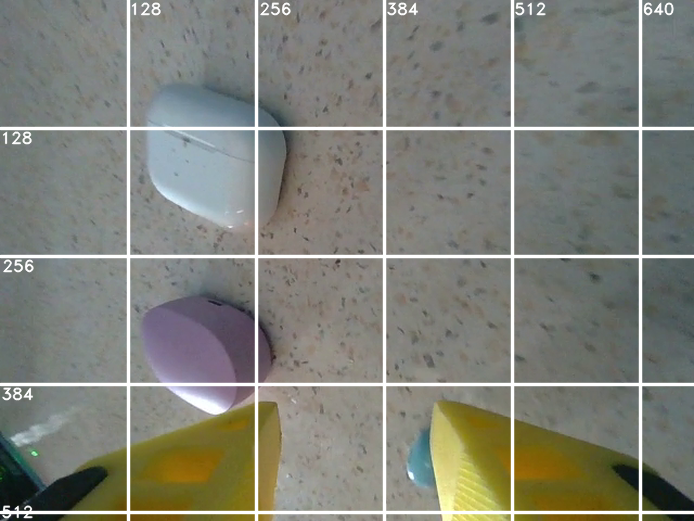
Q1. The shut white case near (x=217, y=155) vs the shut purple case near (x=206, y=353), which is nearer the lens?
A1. shut white case

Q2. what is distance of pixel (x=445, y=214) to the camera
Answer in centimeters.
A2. 12.2

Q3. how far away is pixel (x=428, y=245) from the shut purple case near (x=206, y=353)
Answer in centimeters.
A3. 9.4

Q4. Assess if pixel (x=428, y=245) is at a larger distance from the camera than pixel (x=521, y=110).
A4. yes

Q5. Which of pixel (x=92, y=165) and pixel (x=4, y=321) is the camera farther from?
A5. pixel (x=4, y=321)

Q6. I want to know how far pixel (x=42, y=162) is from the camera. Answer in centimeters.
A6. 24.6

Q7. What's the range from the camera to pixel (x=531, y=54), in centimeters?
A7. 10.0

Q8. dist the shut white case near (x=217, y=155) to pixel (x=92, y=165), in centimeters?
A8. 12.4

